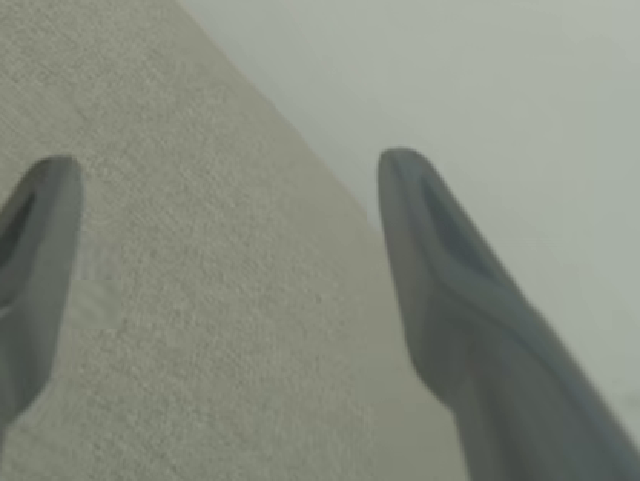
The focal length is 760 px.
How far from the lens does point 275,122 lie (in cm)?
48.0

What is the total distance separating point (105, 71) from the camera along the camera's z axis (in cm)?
33.2

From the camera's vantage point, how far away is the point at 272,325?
1.158 feet

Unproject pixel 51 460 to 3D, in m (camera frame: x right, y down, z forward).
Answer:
(-0.079, 0.064, 0.227)

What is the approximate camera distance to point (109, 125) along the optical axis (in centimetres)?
31.5

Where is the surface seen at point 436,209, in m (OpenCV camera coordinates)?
(0.014, -0.004, 0.093)

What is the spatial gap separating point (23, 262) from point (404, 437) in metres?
0.35

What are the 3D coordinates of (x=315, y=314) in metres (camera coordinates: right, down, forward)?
(-0.003, 0.036, 0.392)

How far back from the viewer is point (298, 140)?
496 mm

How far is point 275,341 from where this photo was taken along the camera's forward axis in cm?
34.9

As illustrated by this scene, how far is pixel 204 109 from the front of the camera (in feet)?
1.31

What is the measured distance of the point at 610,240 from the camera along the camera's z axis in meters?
0.79

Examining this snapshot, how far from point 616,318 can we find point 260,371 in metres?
0.64

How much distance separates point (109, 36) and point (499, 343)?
318mm

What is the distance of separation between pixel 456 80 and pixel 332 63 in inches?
4.49

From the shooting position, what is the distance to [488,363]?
3.01 inches
